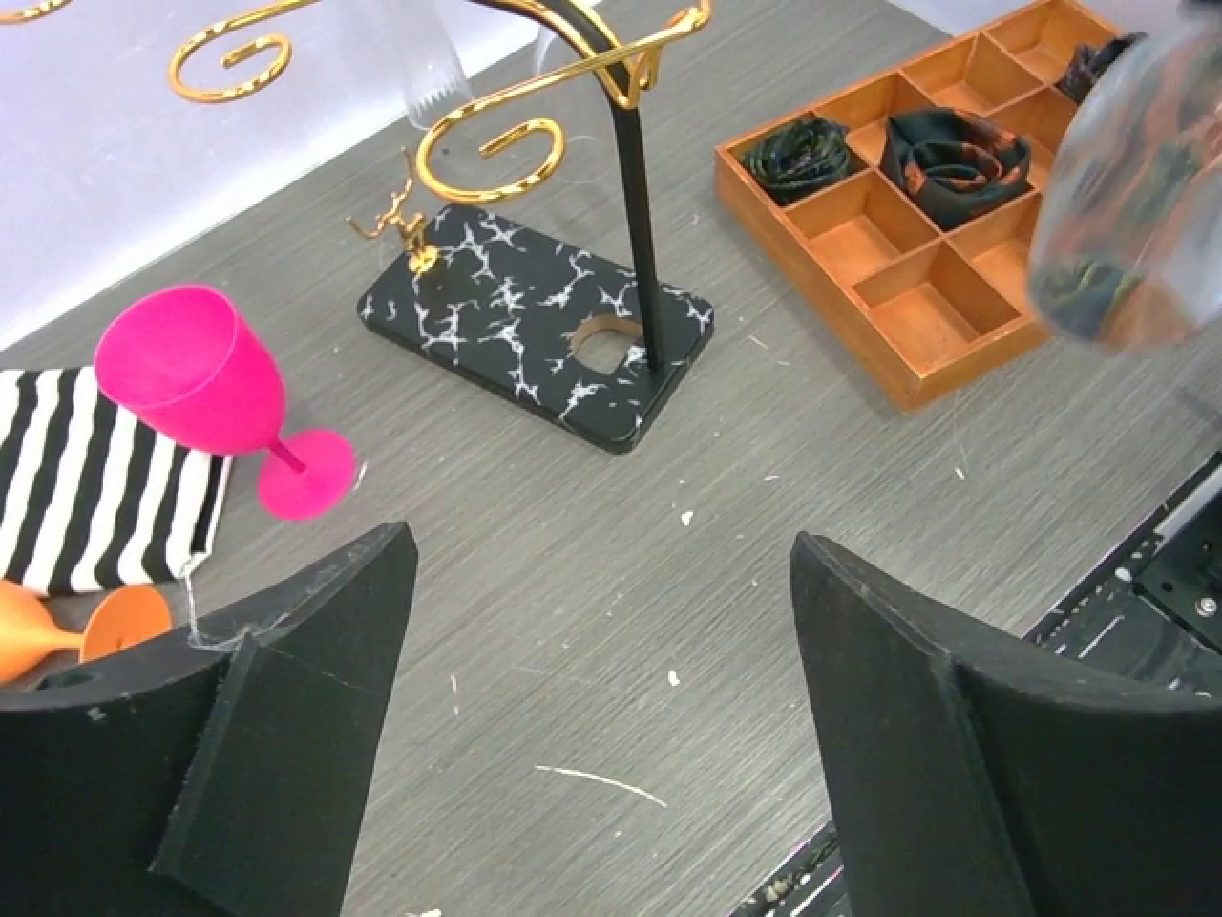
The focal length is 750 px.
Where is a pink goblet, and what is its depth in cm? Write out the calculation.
Location: (180, 358)
Edge pixels: (122, 315), (351, 477)
Span in pixels = √((351 - 122)² + (477 - 315)²) = 281 px
Physical span ≈ 18.0 cm
Distance from the camera = focal length × physical span / span in pixels = 750 × 18.0 / 281 = 48.0 cm
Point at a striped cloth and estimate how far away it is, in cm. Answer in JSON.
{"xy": [107, 507], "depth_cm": 55.2}
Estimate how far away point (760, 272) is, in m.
0.594
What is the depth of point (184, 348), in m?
0.456
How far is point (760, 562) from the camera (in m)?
0.484
